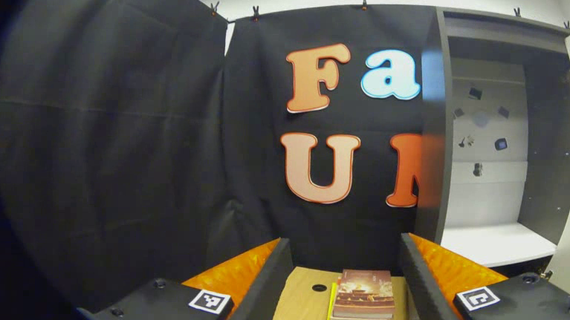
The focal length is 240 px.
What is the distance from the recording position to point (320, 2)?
946 mm

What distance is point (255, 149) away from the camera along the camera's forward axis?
3.525ft

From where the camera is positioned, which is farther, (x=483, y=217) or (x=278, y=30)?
(x=278, y=30)

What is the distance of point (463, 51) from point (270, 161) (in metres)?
0.882

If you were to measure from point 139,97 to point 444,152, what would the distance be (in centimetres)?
88.6

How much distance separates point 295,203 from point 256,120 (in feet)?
1.471

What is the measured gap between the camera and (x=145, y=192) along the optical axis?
2.353 feet

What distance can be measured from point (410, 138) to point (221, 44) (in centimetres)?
99.9

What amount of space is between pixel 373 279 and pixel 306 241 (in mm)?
378

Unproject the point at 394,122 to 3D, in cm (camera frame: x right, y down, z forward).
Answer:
(40.9, -15.6, 81.6)

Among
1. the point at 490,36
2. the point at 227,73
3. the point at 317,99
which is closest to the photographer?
the point at 490,36

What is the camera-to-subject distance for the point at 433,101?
0.459 metres

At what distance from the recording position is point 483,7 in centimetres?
82.3

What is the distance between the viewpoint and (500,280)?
2.48 inches

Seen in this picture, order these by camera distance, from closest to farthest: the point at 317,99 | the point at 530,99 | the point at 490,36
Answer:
the point at 490,36, the point at 530,99, the point at 317,99

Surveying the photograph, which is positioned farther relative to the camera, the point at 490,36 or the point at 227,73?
the point at 227,73

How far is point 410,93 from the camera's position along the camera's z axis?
0.785 metres

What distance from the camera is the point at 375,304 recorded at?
21.88 inches

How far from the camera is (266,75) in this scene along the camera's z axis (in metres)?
1.033

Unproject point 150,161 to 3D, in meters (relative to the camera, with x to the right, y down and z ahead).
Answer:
(-0.477, 0.021, 0.743)

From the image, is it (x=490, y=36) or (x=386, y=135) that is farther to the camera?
(x=386, y=135)

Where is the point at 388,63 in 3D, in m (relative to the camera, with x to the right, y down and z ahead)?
(0.405, -0.444, 0.820)

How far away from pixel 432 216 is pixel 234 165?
852 millimetres
